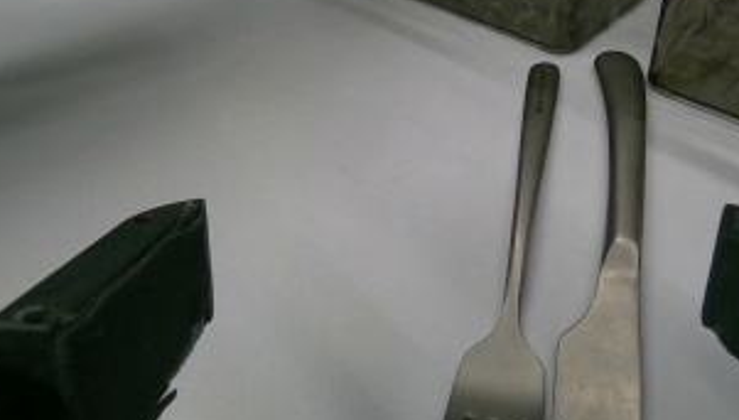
A string stretched from the steel fork located at (521, 241) to the steel knife located at (619, 264) would measure 3 centimeters.
As the crow flies, point (624, 377) to point (158, 219) is 12 centimeters.
Between the steel fork located at (521, 241) and point (472, 128), the greater distance from the camera belongs to point (472, 128).
As far as I can tell, the steel knife located at (619, 264) is 15 centimeters from the camera.
Measured from the camera, point (352, 367) is 15 centimeters away.
The camera is separated from point (173, 6) by 34 centimeters.
From the viewpoint of this photo, point (158, 219) is 8 centimeters away.
Seen from the camera, of point (519, 143) and point (624, 377) the further one is point (519, 143).
